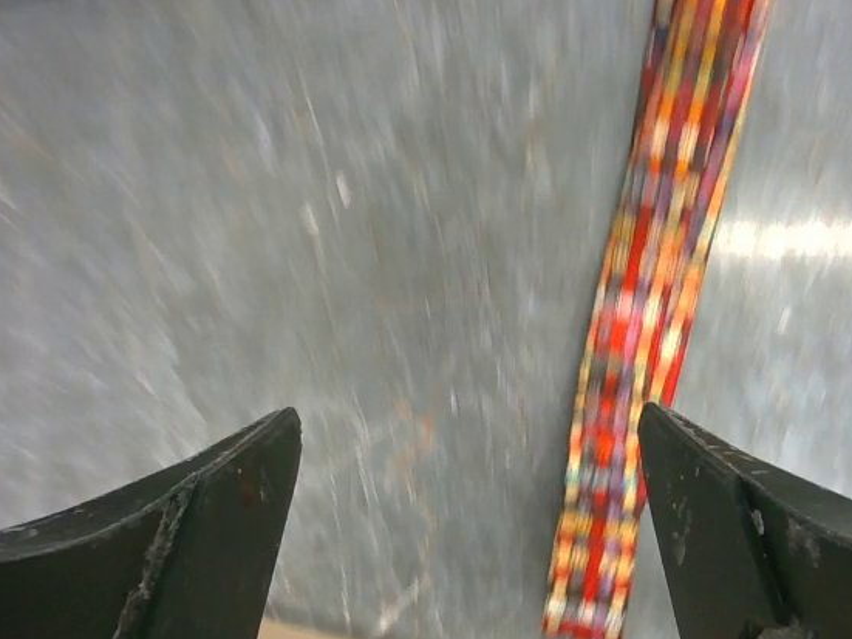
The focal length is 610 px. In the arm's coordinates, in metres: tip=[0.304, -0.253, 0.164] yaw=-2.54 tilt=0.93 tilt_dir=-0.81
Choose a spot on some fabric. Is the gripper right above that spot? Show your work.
Fabric: at (708, 16)
Where the gripper would land: (540, 395)
Error right in the picture ≈ 0.082 m
Error up in the picture ≈ 0.180 m
Picture right, in the arm's axes = (cos(yaw), sin(yaw)) = (cos(-2.54), sin(-2.54)) = (-0.824, -0.566)
Picture up, in the arm's axes = (-sin(yaw), cos(yaw)) = (0.566, -0.824)
Move = error right × picture right + error up × picture up = 0.082 × (-0.824, -0.566) + 0.180 × (0.566, -0.824) = (0.034, -0.195) m
Target = tip + move = (0.304, -0.253) + (0.034, -0.195) = (0.338, -0.448) m
Length of the move = √(0.034² + (-0.195)²) = 0.198 m
Lined up (within 0.02 m)? 0.198 ≥ 0.02, so no
